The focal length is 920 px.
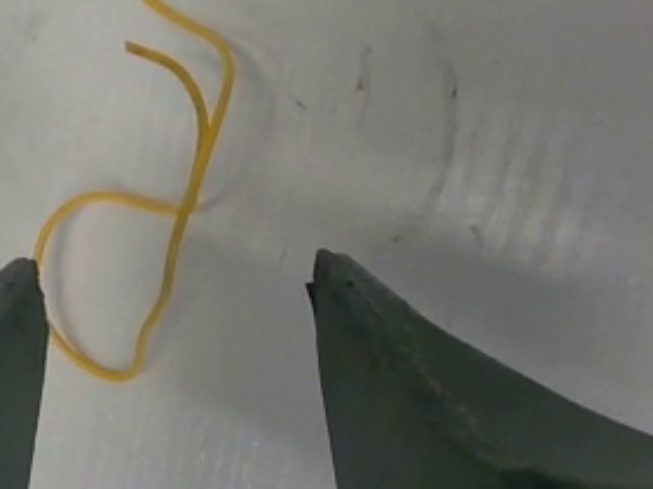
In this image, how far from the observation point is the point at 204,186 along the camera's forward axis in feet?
0.60

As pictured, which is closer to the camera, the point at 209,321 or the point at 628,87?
the point at 628,87

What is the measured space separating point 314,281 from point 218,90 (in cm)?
4.4

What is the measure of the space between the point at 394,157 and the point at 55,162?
0.248 feet

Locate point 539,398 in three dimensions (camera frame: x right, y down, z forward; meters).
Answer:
(0.020, 0.014, 0.092)

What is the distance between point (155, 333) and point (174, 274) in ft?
0.04

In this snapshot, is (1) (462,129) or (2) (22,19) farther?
(2) (22,19)

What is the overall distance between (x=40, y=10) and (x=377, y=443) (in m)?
0.14

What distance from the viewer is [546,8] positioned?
0.536ft

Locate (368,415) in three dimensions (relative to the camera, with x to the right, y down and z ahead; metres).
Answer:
(0.004, 0.020, 0.111)

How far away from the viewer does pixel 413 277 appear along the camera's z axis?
17.2cm

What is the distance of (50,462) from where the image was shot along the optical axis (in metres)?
0.20

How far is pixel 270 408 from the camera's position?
18.2cm

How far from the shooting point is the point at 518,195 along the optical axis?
0.545ft

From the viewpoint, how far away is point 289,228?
0.18 metres

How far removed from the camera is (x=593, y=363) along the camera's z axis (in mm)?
164

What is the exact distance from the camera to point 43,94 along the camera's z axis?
195 mm

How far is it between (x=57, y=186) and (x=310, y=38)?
0.213 ft

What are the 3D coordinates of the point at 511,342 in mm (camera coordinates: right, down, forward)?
(31, 17, 168)

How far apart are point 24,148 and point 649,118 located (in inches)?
4.98

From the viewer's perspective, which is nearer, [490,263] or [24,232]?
[490,263]
